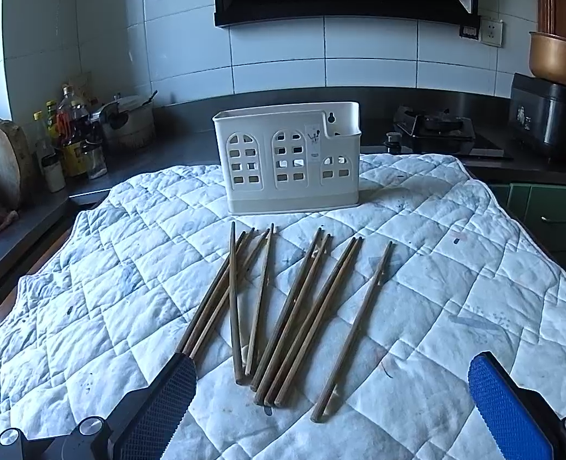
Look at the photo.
Which is nearest the camera out of the quilted cloth near (440, 272) and the white utensil holder near (288, 160)?
(a) the quilted cloth (b) the white utensil holder
Answer: a
Tell me the distance from the viewpoint to pixel (135, 290).
(a) 0.215 meters (b) 0.358 meters
Answer: b
What is the true 3D distance from the quilted cloth near (440, 272) to pixel (135, 290)?
(a) 0.340 meters (b) 0.198 meters
Answer: a
